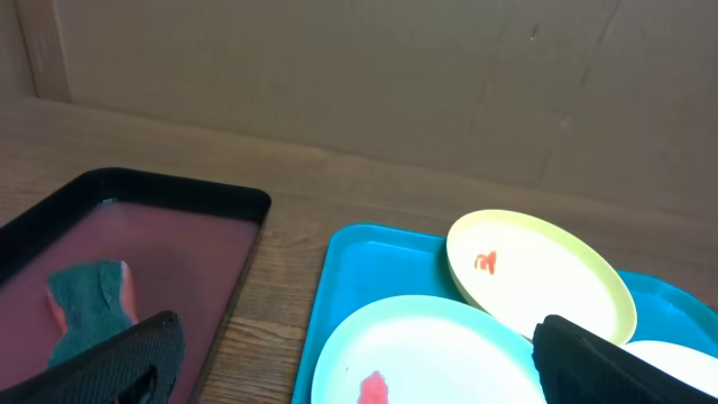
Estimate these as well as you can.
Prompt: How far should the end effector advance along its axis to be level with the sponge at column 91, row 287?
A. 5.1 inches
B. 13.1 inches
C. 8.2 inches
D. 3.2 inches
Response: A

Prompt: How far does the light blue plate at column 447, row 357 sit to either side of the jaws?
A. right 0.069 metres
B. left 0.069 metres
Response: A

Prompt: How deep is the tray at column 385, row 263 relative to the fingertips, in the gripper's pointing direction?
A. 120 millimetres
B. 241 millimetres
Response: B

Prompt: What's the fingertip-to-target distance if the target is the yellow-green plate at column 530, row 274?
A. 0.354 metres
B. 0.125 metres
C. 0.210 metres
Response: A

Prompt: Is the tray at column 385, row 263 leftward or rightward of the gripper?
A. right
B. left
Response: A

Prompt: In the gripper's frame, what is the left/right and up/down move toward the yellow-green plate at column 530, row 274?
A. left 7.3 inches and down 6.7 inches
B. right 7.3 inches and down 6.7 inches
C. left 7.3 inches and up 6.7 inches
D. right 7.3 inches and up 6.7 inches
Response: B

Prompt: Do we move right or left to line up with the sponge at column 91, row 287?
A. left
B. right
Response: A

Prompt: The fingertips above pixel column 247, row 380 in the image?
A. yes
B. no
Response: A

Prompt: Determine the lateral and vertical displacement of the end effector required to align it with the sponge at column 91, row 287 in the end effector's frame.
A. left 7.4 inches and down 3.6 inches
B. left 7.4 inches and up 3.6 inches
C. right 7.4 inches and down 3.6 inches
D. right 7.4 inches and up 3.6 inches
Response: A

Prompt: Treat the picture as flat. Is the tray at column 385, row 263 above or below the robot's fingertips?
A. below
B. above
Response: B

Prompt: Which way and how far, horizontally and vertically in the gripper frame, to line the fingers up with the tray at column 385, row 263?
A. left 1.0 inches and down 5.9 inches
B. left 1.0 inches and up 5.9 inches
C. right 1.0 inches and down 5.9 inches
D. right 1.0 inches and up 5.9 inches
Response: C

